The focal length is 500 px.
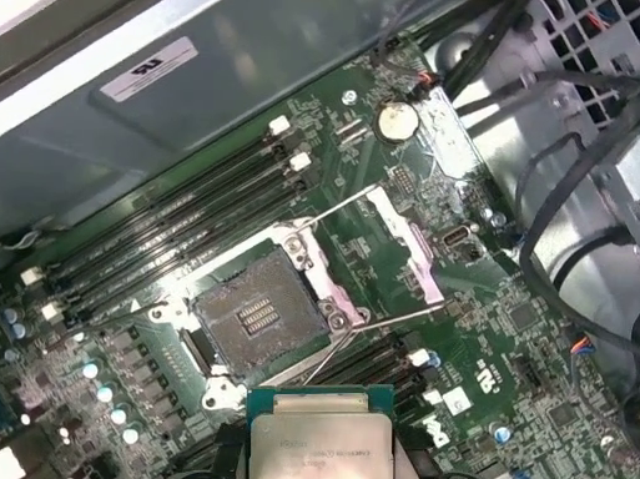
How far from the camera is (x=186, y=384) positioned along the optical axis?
0.264 meters

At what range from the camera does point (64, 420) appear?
10.33 inches

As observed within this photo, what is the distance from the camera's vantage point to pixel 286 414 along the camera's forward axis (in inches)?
5.60

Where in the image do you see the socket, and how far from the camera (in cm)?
(257,321), 26.0 cm

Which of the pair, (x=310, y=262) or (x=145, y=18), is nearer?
(x=145, y=18)

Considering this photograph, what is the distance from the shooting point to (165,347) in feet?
0.863

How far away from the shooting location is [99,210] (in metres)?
0.260

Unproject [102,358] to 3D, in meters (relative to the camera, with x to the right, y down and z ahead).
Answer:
(-0.119, 0.065, 0.262)

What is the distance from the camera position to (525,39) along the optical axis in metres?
0.283

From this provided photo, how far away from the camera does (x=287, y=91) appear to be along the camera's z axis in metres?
0.256

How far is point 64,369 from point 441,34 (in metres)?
0.278

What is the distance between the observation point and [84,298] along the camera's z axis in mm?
258

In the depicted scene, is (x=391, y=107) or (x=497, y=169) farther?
(x=497, y=169)

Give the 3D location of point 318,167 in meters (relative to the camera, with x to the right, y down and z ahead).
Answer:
(-0.001, -0.038, 0.264)

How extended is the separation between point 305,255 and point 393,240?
4.8 cm

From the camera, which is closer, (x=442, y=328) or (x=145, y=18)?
(x=145, y=18)

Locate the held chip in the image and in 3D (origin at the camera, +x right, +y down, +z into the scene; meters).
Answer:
(321, 468), at (0.000, 0.067, 0.142)

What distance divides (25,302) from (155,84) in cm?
17.0

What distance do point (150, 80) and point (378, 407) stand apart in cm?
12.4
